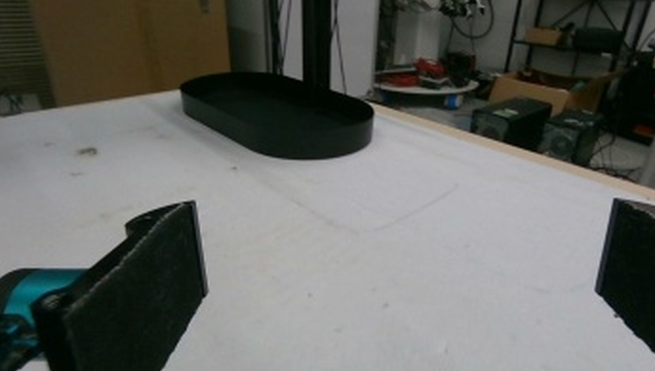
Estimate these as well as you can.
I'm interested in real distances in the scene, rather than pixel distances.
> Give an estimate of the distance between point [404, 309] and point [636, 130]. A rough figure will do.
2749mm
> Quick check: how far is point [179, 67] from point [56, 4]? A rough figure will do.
472mm
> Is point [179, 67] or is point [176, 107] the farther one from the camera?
point [179, 67]
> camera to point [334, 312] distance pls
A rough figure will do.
230mm
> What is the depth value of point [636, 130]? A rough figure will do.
2299mm
